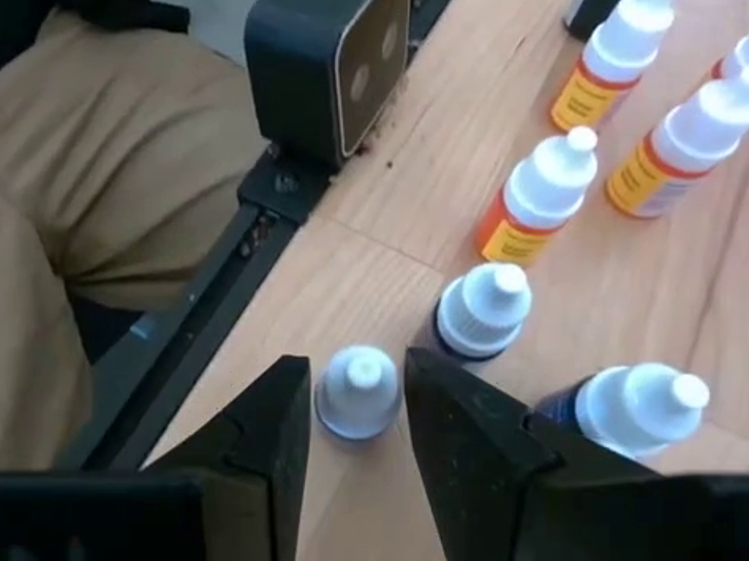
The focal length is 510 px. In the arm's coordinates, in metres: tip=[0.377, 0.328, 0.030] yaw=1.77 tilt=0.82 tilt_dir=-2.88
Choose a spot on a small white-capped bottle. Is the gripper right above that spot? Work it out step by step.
Small white-capped bottle: at (694, 139)
Going straight down, the gripper lands at: (358, 369)
Offset right in the picture ≈ 0.086 m
Offset up in the picture ≈ 0.055 m
Picture right, in the arm's axes = (cos(yaw), sin(yaw)) = (cos(1.77), sin(1.77)) = (-0.198, 0.980)
Picture up, in the arm's axes = (-sin(yaw), cos(yaw)) = (-0.980, -0.198)
Move = offset right * picture right + offset up * picture up = 0.086 * (-0.198, 0.980) + 0.055 * (-0.980, -0.198) = (-0.071, 0.073) m
New position = tip + move = (0.377, 0.328) + (-0.071, 0.073) = (0.306, 0.401) m
Distance to move = sqrt((-0.071)^2 + 0.073^2) = 0.102 m
Lined up (within 0.02 m)? 0.102 >= 0.02, so no
